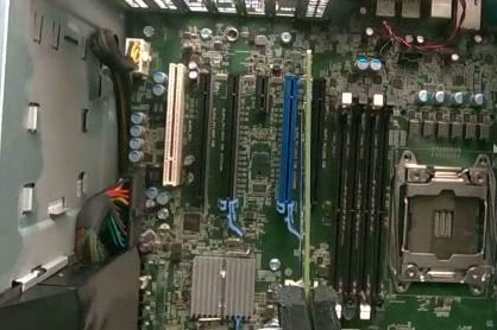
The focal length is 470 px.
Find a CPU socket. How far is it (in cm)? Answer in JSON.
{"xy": [441, 222], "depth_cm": 34.0}
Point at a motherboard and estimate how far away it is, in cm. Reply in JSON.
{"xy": [348, 156], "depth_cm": 34.1}
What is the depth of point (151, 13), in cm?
34.2
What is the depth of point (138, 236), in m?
0.328
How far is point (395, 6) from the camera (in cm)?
33.6
